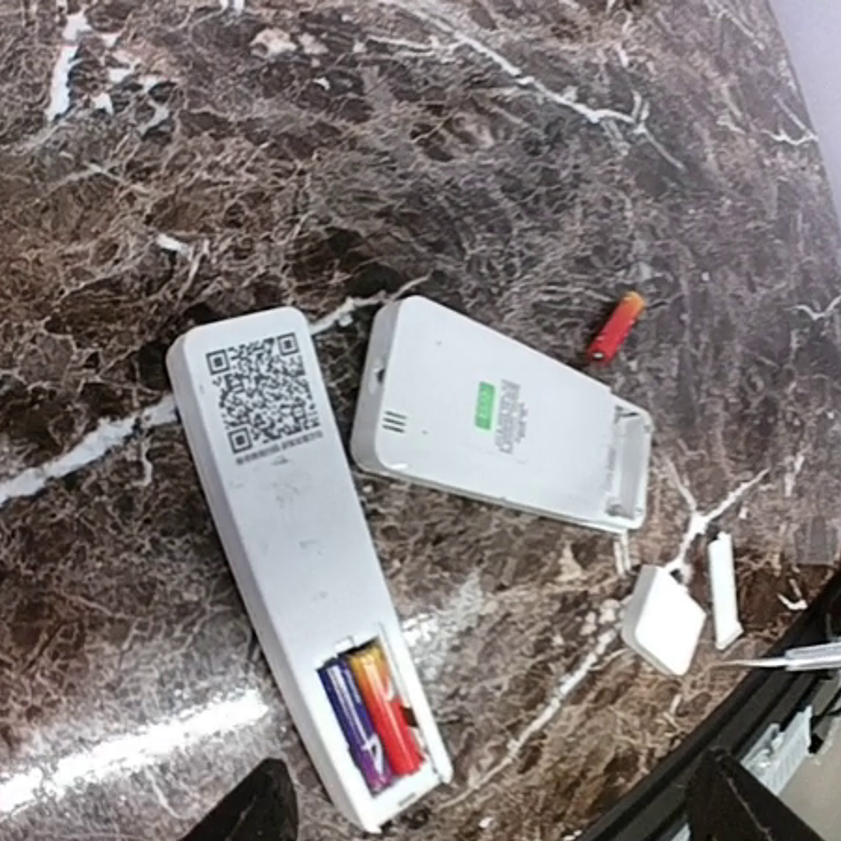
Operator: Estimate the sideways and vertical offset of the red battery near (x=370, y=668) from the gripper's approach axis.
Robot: left: 0.033 m / down: 0.036 m
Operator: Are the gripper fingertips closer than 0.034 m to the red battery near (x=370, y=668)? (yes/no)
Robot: no
